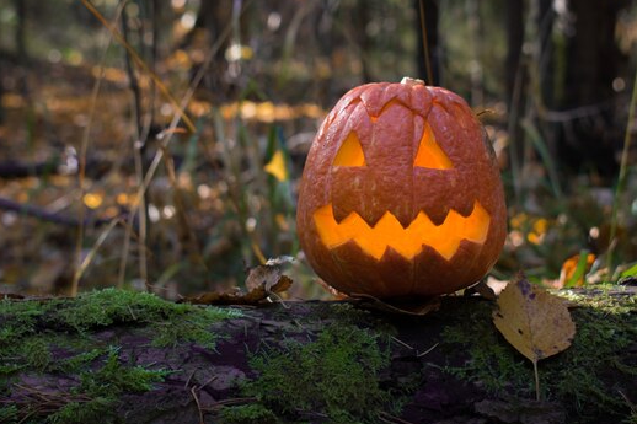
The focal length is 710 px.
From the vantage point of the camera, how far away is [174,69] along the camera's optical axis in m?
6.17

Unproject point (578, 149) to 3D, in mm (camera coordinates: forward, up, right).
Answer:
(5385, 482, 2001)

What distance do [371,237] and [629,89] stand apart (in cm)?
488

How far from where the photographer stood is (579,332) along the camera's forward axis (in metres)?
1.52

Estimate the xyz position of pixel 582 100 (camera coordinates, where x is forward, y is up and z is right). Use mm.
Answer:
(5331, 853, 2010)

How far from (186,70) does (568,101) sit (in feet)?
9.56

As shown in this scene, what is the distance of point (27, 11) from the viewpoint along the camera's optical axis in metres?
18.7

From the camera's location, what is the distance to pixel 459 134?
5.32ft

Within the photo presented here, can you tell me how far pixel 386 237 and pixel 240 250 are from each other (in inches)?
95.1

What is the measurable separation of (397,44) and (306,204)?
29.0 feet

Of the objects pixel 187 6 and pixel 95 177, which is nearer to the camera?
pixel 95 177

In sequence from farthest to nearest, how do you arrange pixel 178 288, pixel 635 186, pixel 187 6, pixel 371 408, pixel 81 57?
pixel 81 57 > pixel 187 6 > pixel 635 186 > pixel 178 288 > pixel 371 408

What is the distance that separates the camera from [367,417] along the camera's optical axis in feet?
4.52

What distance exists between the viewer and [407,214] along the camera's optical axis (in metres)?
1.56

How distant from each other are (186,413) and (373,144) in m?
0.70

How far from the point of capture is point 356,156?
1.72 meters

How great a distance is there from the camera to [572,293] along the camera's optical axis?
67.7 inches

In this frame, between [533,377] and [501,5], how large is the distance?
11820 millimetres

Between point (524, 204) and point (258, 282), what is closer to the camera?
point (258, 282)

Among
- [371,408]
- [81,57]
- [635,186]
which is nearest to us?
[371,408]

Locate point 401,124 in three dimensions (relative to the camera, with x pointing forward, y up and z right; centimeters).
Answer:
(161, 20, 19)

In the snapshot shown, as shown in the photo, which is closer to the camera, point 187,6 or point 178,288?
point 178,288

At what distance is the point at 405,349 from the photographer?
58.8 inches
